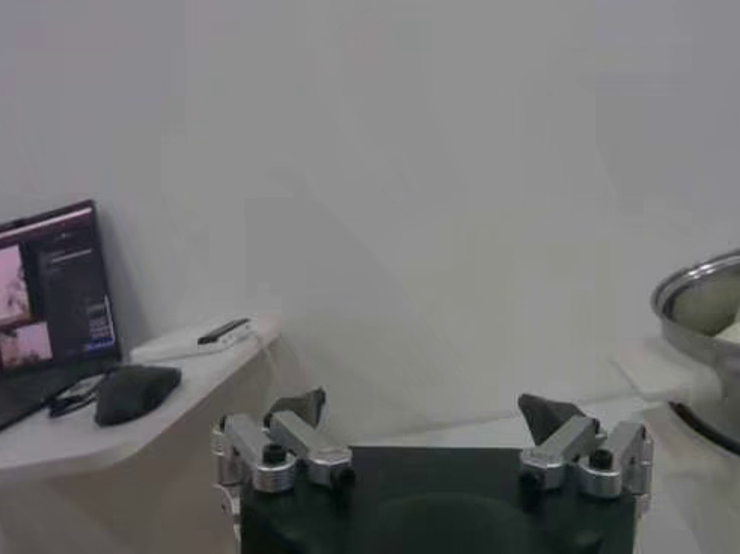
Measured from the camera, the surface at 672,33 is 577 mm away.
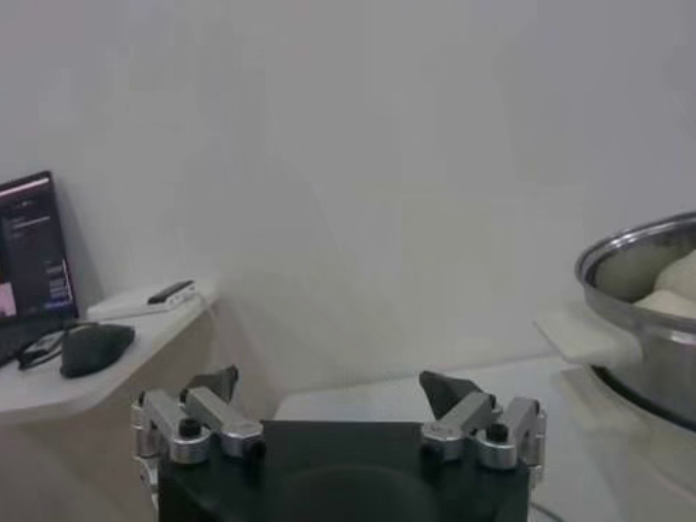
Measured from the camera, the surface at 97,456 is 859 mm away.
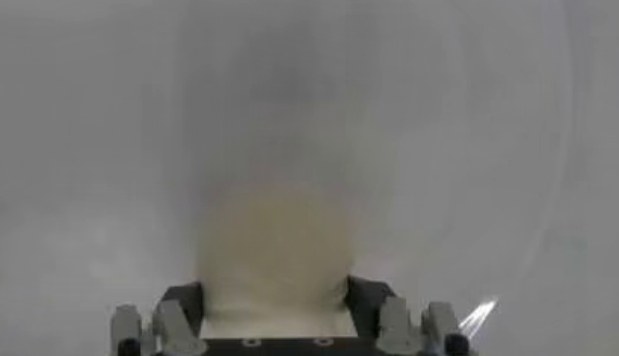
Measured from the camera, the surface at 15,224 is 198 mm away.
